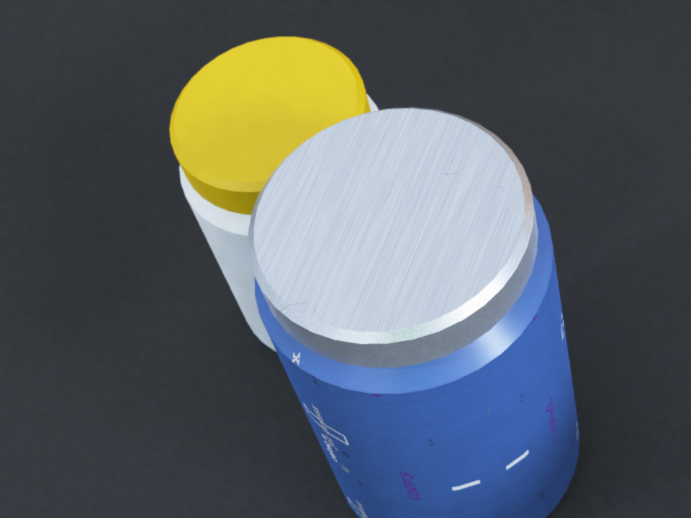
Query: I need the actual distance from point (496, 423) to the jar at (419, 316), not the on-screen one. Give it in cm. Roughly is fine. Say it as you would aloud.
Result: Five centimetres.
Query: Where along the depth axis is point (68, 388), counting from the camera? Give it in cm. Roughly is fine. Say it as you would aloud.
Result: Forty-eight centimetres.
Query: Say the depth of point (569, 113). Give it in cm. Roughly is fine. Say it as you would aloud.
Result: Fifty centimetres.
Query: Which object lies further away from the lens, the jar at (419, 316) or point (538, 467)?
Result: Point (538, 467).
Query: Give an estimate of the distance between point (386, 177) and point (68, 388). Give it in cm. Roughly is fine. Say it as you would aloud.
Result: Eighteen centimetres.
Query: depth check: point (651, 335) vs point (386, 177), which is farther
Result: Point (651, 335).
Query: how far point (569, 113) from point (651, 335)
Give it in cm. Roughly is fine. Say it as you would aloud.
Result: Ten centimetres.
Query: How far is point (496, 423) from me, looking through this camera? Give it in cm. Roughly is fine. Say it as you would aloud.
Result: Thirty-five centimetres.
